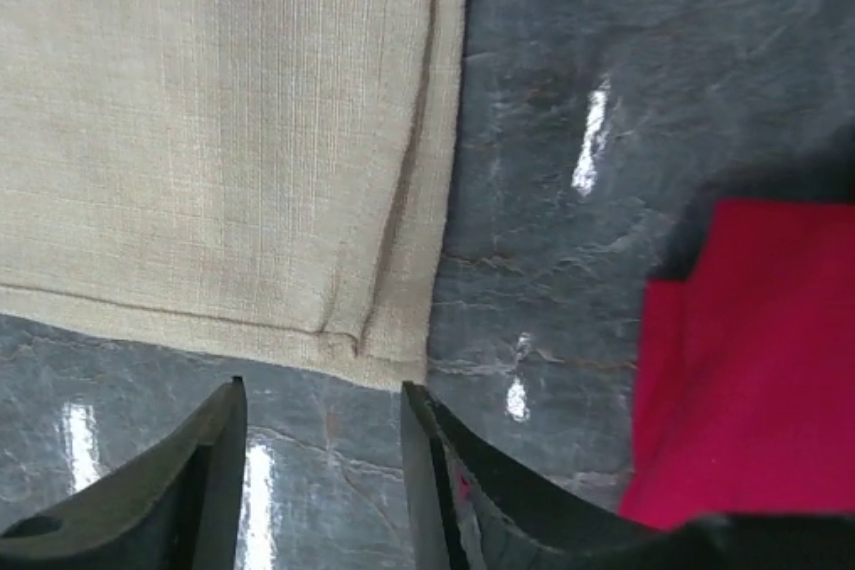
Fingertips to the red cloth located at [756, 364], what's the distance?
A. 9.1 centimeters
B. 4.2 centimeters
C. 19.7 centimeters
A
